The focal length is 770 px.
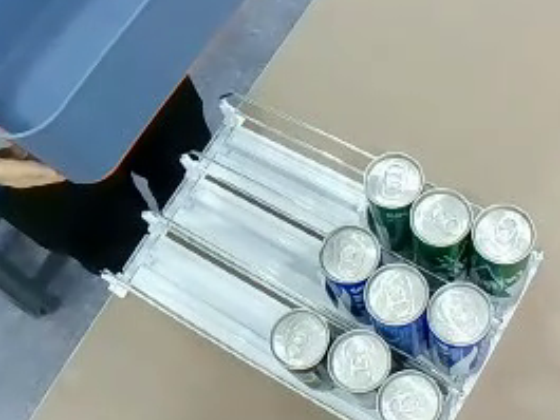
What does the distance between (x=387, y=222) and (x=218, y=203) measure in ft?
0.743

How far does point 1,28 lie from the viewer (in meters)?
0.634

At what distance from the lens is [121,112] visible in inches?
22.31

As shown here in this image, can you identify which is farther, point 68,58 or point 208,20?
point 68,58

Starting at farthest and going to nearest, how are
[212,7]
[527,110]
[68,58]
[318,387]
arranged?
[527,110] > [318,387] > [68,58] > [212,7]

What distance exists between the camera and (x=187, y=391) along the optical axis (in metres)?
0.749

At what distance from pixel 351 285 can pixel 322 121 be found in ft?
0.878

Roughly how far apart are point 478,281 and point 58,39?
435 millimetres

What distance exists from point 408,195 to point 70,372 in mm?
411

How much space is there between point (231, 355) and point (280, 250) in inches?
4.67

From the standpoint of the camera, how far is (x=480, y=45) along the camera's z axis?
825 mm

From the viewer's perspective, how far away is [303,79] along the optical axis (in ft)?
2.813

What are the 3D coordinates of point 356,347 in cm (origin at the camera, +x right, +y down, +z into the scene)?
(6.1, 11.0, 60.0)

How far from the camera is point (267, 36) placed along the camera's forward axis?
206.8 cm

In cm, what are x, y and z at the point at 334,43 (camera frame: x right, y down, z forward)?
(6.4, -19.4, 86.8)

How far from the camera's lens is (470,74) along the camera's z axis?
2.669 ft

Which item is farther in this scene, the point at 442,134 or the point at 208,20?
the point at 442,134

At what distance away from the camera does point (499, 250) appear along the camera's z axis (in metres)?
0.588

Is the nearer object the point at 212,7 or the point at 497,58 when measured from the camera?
the point at 212,7

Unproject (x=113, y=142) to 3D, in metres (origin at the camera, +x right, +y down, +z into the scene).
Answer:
(-0.128, -0.052, 0.575)

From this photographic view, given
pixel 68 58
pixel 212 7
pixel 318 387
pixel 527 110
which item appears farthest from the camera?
pixel 527 110

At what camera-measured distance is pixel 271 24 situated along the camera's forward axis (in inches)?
82.01

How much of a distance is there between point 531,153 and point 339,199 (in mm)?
208
